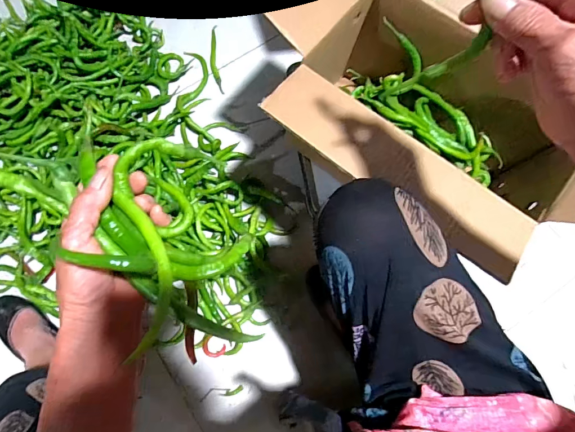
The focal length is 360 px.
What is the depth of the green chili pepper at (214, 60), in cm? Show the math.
Opposite edges: (214, 26), (222, 93)
Physical size ≈ 16.6 cm
Size in pixels = √((222 - 214)² + (93 - 26)²) = 67 px
Distance = focal length · physical size / size in pixels = 360 · 16.6 / 67 = 89.2 cm
